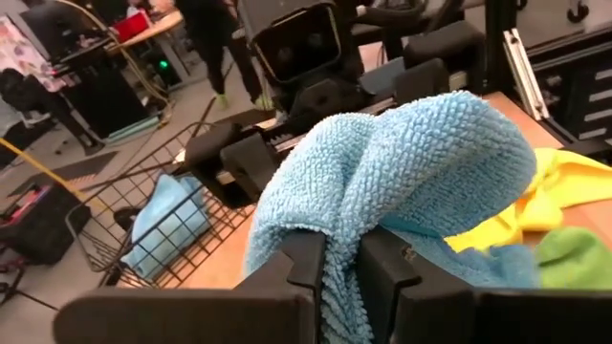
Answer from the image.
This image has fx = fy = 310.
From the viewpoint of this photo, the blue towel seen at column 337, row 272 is 81 mm away.
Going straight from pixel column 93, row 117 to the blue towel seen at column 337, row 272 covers 4893 mm.
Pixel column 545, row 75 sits 543 mm from the camera.
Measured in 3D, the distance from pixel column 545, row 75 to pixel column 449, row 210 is 606 mm.
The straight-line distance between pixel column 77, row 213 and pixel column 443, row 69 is 3059 mm.
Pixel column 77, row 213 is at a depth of 2499 mm.
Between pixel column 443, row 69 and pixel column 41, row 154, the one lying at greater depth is pixel column 41, row 154.
